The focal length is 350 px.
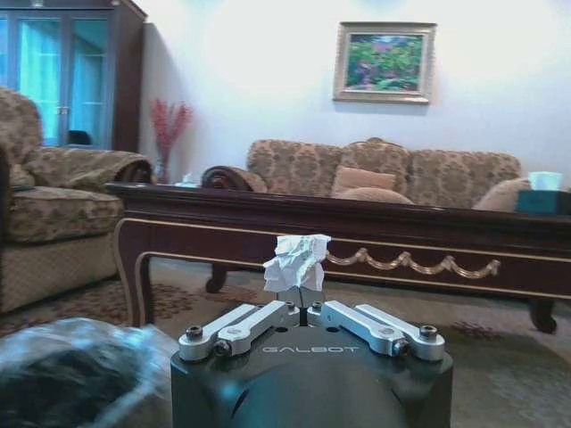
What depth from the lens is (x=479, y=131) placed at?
2.829 meters

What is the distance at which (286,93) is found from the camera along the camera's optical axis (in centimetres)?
307.3

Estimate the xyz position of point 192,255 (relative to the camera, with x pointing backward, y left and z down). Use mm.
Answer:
(-1003, 254, 113)

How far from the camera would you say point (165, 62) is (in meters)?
3.245

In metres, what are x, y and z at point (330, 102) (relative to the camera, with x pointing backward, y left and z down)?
(-3.016, -0.428, -0.979)

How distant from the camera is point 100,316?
51.93 inches

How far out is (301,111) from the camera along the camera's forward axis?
120.44 inches

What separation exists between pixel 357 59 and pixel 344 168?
1016 millimetres

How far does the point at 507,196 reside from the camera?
214.8 centimetres

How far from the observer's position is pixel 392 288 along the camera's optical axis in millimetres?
2064

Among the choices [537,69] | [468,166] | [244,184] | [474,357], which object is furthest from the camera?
[537,69]

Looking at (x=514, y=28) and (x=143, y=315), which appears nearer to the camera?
(x=143, y=315)

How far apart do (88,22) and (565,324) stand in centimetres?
388.7

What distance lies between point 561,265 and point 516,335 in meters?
0.765

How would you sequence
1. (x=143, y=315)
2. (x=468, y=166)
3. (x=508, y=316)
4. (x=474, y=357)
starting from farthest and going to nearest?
1. (x=468, y=166)
2. (x=508, y=316)
3. (x=474, y=357)
4. (x=143, y=315)

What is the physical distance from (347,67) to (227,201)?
8.099 feet

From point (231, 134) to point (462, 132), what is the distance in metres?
1.966

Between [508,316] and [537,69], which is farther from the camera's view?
[537,69]

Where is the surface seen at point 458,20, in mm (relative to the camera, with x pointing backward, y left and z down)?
(-2819, -1443, -1592)

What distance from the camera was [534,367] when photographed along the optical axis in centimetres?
114.9

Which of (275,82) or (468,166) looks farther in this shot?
(275,82)

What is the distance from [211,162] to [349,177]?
1292 millimetres

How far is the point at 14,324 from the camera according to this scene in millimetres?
1186
